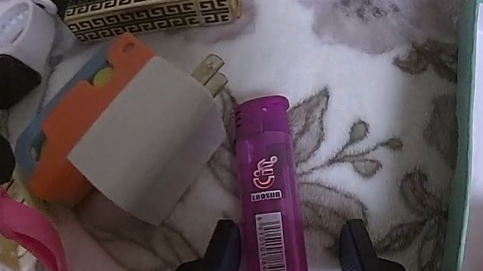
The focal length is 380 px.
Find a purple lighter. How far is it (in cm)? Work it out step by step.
Location: (272, 235)
Opposite edges: (242, 217), (300, 211)
Apparent size = √((300 - 242)² + (217 - 211)²) = 58 px
Real size ≈ 1.8 cm
Depth = focal length · real size / apparent size = 380 · 1.8 / 58 = 11.8 cm
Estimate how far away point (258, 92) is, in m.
0.143
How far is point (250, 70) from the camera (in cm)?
14.7
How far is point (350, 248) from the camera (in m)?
0.101
